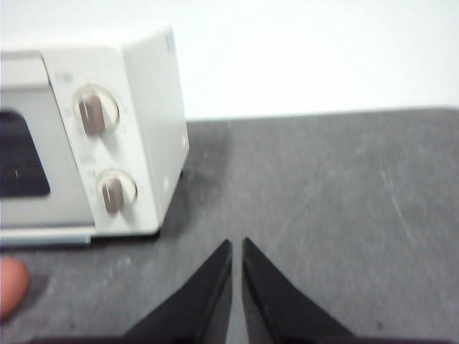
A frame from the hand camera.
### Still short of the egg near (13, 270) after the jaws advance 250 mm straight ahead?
No.

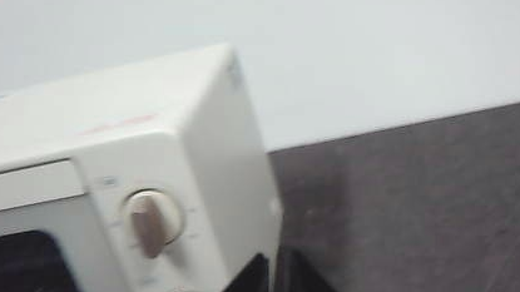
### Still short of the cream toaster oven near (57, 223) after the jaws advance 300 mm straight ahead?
No.

